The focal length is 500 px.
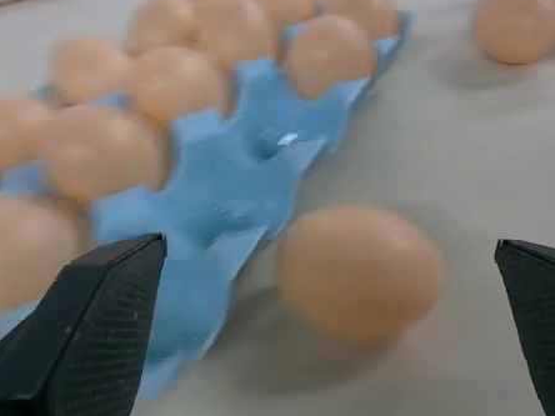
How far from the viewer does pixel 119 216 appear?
162 mm

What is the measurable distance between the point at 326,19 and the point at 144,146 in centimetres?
10.7

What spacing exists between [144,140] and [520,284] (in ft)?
0.46

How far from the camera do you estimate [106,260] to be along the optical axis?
80 mm

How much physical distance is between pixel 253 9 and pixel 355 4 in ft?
0.17

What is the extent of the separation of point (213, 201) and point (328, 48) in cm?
9.5

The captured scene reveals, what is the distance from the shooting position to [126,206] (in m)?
0.17

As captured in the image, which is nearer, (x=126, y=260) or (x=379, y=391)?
(x=126, y=260)

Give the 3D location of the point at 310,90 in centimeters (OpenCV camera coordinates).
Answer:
(1.6, -5.5, 23.4)

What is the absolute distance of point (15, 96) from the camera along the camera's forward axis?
0.20m

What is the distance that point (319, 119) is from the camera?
216 mm

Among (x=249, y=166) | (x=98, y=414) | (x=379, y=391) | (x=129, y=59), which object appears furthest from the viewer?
(x=129, y=59)

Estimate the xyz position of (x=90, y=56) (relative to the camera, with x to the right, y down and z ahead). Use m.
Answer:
(-0.087, -0.070, 0.233)

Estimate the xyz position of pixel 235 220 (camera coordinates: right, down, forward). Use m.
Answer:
(-0.015, 0.005, 0.185)

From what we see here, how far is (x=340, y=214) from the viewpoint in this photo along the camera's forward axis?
146 mm

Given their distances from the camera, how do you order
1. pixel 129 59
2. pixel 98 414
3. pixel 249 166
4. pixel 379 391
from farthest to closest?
pixel 129 59 → pixel 249 166 → pixel 379 391 → pixel 98 414

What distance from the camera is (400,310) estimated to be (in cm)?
13.5

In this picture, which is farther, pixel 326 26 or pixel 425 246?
pixel 326 26

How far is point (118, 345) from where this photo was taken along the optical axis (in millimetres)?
77

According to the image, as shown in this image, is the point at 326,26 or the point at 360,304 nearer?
the point at 360,304

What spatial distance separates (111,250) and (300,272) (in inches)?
2.55

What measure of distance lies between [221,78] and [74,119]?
69 mm

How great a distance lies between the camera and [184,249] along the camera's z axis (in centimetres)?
16.7
